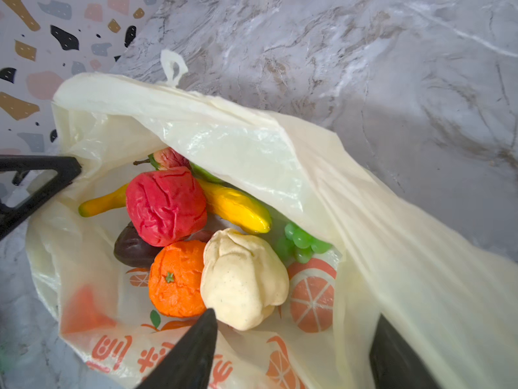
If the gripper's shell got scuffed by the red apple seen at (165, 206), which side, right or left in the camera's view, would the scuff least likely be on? right
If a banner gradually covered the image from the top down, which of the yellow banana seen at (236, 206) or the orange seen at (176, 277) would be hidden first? the yellow banana
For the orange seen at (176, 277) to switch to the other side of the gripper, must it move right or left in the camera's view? right
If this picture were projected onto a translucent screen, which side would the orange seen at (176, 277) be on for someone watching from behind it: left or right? right
